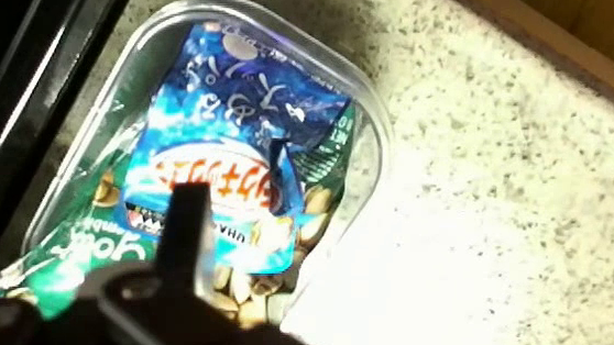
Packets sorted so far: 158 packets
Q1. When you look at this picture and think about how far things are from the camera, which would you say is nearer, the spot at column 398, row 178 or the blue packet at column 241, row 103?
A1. blue packet at column 241, row 103

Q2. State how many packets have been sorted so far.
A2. 158 packets

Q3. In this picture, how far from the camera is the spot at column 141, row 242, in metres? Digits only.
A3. 0.373

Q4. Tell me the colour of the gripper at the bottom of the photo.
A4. The gripper is black.

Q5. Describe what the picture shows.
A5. A clear plastic container holding a blue packet, green packaging and some pistachio-like nuts sits on a speckled countertop, with a dark gripper in the foreground.

